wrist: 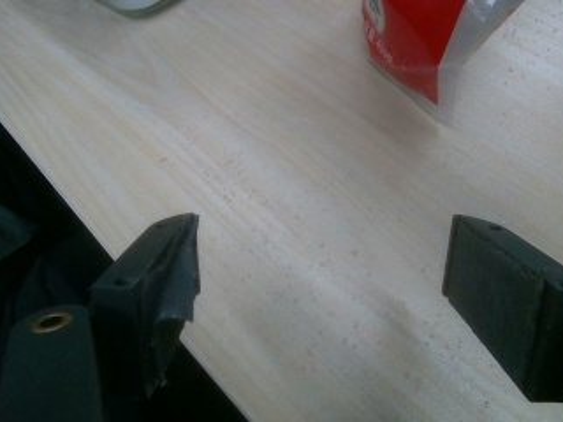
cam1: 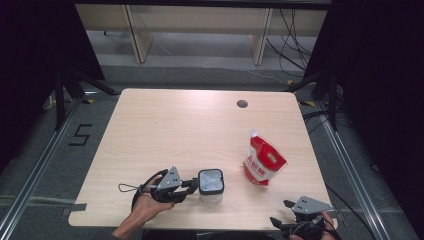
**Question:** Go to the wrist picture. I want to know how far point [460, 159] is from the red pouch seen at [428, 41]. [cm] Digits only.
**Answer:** 5.0

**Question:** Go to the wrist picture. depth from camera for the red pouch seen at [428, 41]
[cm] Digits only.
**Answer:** 13.5

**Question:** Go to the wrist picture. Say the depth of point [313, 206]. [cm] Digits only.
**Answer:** 14.9

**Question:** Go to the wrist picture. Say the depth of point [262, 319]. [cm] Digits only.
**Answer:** 13.0

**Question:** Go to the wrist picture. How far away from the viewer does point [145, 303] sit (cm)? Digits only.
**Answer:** 6.6

